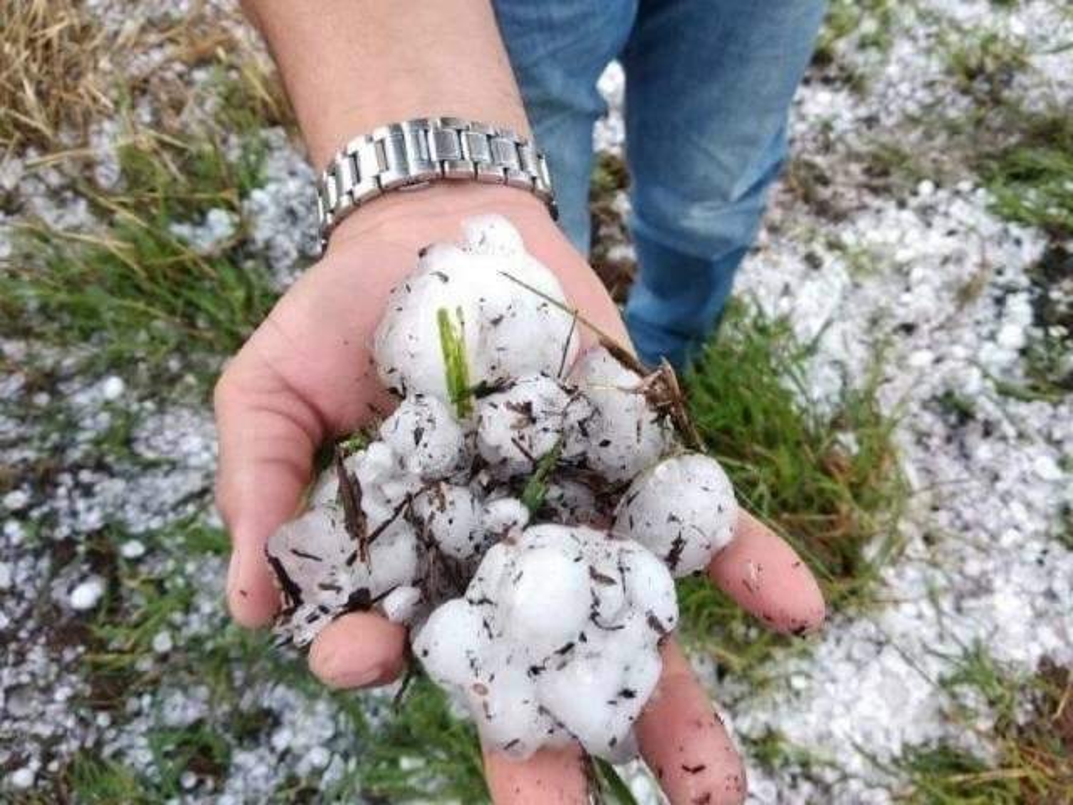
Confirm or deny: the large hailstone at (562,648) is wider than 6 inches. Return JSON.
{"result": false}
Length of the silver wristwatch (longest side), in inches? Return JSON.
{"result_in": 2.6}
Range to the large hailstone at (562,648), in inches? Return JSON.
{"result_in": 18.5}
